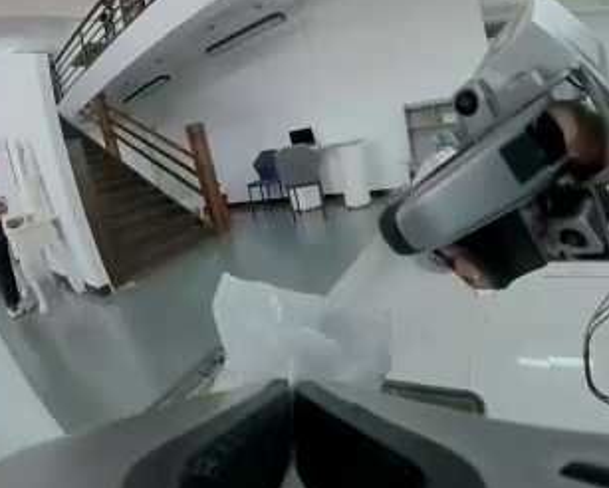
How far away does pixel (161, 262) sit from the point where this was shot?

8.7 feet

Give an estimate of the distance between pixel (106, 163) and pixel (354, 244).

11.8 feet

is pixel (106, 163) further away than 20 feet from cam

no

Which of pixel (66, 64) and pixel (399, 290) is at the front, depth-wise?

pixel (399, 290)

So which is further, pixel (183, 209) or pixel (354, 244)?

pixel (183, 209)

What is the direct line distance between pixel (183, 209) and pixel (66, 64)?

13.5 feet

